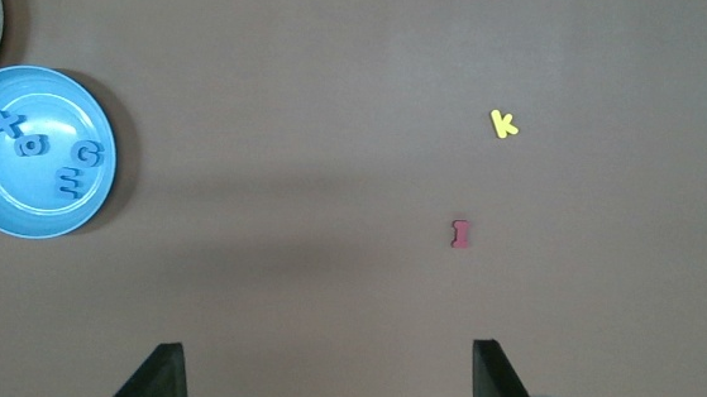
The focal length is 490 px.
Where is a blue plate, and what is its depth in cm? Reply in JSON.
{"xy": [34, 142], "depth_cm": 56.6}
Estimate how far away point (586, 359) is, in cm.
57.7
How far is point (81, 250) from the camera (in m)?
0.586
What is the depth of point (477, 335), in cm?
57.9
